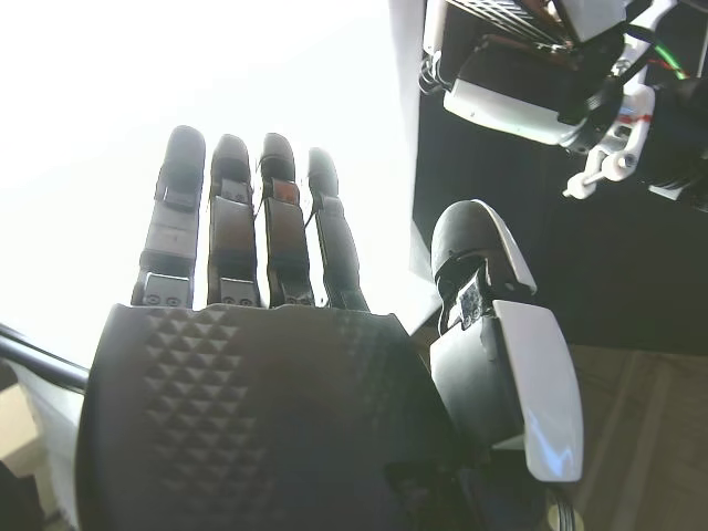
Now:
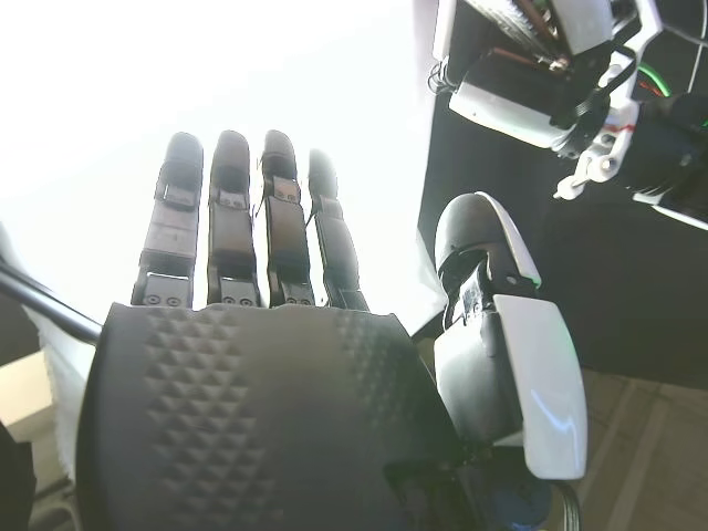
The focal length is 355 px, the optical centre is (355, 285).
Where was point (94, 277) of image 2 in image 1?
[67, 317]
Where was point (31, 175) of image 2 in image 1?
out of view
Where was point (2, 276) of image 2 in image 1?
out of view
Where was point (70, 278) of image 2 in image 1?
[40, 321]
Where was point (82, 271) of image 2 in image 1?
[52, 313]
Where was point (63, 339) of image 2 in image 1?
[44, 383]
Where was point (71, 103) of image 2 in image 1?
[10, 133]
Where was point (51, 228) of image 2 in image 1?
[10, 272]
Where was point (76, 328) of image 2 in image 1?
[55, 372]
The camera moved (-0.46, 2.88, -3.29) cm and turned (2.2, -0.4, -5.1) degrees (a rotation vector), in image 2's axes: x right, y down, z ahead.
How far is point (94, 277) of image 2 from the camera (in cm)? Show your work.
In image 1: (67, 317)
Lens distortion: too large to triangulate
Depth ≈ 38.4 cm
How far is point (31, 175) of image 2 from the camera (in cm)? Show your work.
In image 1: out of view, so can't triangulate
Depth ≈ 30.9 cm
